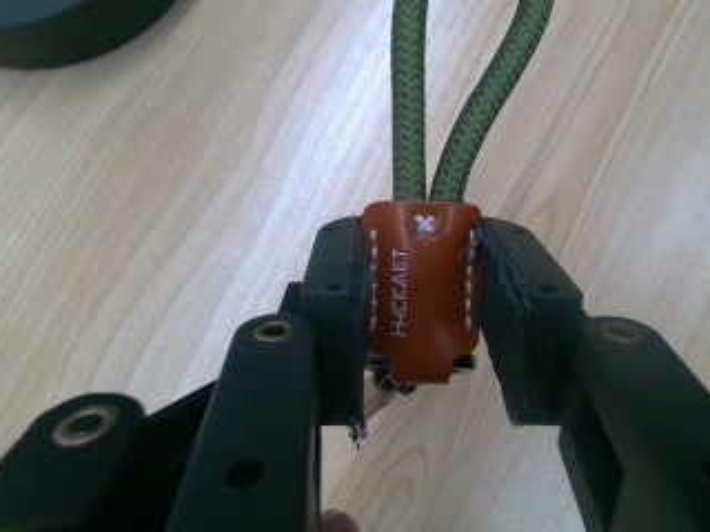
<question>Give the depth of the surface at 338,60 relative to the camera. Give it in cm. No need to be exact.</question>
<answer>21 cm</answer>
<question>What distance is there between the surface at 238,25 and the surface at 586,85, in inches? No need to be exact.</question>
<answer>6 in</answer>
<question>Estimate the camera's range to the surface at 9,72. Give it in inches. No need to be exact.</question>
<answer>9 in</answer>
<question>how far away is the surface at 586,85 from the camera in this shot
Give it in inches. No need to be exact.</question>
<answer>8 in</answer>
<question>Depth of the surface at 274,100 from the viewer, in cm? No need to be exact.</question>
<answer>21 cm</answer>
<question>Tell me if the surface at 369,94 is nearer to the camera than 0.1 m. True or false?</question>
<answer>false</answer>
